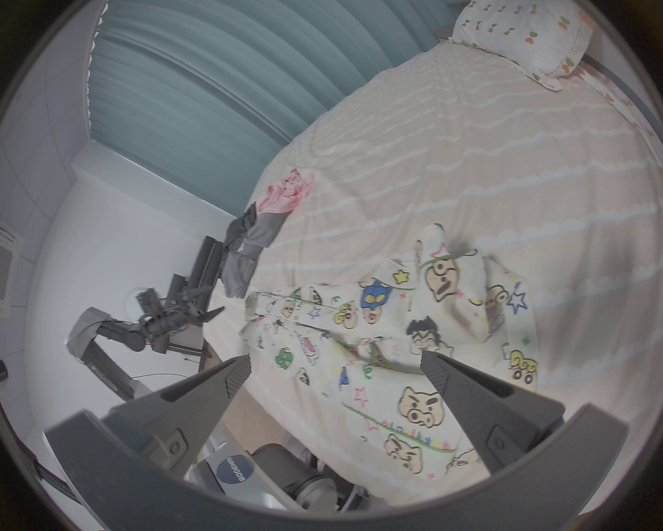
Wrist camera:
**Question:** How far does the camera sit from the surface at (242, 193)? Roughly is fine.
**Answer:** 2.04 m.

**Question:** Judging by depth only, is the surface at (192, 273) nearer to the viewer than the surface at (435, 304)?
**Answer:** Nope.

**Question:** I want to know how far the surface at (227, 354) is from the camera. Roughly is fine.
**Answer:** 0.59 m.

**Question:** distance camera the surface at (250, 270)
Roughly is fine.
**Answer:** 0.65 m.

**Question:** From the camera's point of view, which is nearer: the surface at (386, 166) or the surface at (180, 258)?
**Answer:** The surface at (386, 166).

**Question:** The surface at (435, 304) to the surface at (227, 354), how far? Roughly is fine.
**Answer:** 0.73 m.

